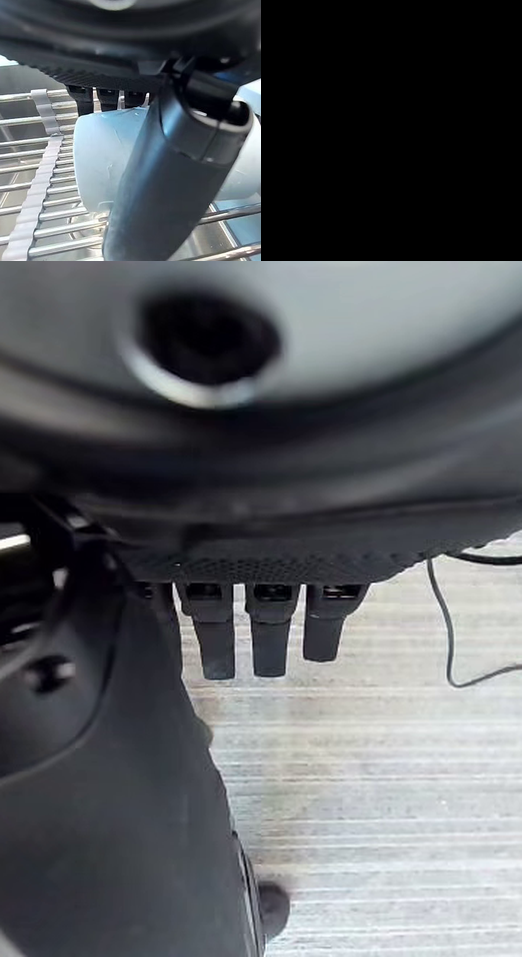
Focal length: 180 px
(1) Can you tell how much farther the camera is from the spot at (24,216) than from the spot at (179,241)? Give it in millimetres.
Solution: 54 mm
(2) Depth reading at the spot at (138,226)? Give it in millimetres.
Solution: 69 mm
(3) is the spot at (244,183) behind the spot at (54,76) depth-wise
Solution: Yes
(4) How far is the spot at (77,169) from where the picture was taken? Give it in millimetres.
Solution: 94 mm
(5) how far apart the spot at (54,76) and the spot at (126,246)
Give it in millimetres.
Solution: 76 mm
